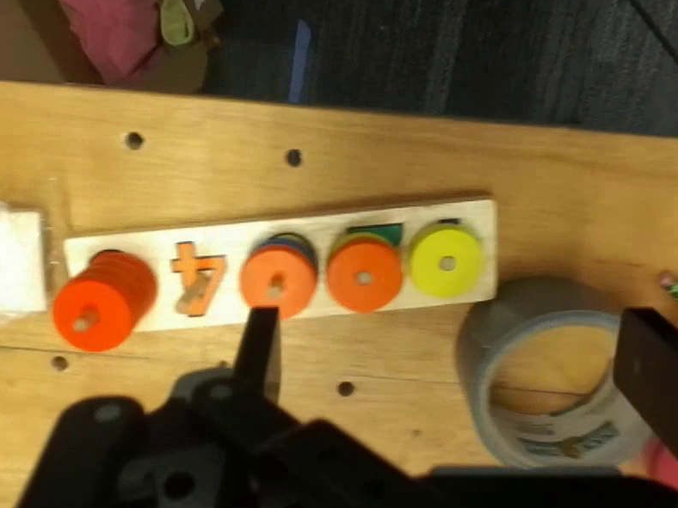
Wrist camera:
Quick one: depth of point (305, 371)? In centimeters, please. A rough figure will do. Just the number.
35
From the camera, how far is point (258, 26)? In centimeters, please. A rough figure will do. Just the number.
119
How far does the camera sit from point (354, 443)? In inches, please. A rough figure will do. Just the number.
4
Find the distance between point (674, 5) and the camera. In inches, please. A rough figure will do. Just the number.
45
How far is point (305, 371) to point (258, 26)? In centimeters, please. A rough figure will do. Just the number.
98
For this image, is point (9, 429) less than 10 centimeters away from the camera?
No.
